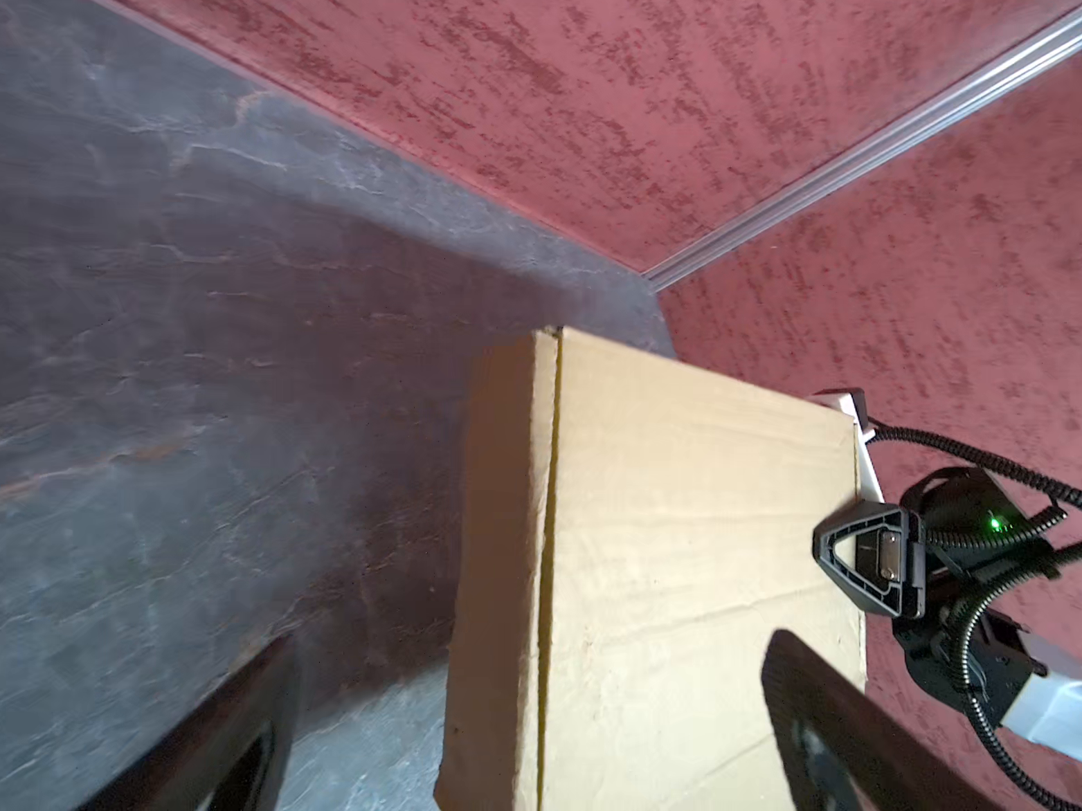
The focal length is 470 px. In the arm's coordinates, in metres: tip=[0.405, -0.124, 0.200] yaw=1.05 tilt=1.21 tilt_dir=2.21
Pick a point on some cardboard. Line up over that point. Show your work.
Cardboard: at (655, 480)
Going straight down, the gripper lands at: (210, 693)
Gap right in the image ≈ 0.083 m
Gap up in the image ≈ 0.064 m
Image right, in the arm's axes = (cos(yaw), sin(yaw)) = (cos(1.05), sin(1.05)) = (0.498, 0.867)
Image up, in the arm's axes = (-sin(yaw), cos(yaw)) = (-0.867, 0.498)
Move = gap right × image right + gap up × image up = 0.083 × (0.498, 0.867) + 0.064 × (-0.867, 0.498) = (-0.014, 0.104) m
Target = tip + move = (0.405, -0.124) + (-0.014, 0.104) = (0.391, -0.020) m
Distance to move = √((-0.014)² + 0.104²) = 0.105 m
Lined up before the move (within 0.02 m)? 0.105 ≥ 0.02, so no
